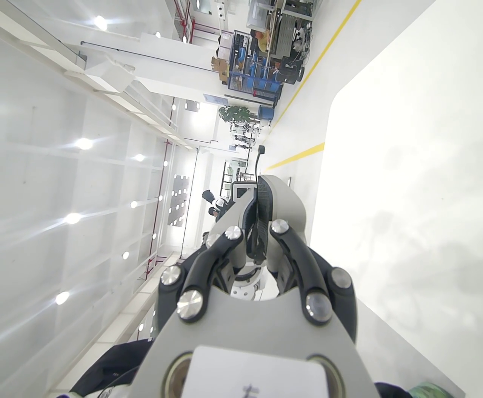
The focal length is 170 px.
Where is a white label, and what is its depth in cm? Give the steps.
Position in the image: (219, 372)
Endpoints: (188, 371), (324, 371)
Span in the image = 324 − 188 = 136 px
Physical span ≈ 3.5 cm
Depth = focal length × physical span ÷ span in the image = 170 × 3.5 ÷ 136 = 4.4 cm
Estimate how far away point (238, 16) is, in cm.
482.6
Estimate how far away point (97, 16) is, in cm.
422.0
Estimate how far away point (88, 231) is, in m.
4.524
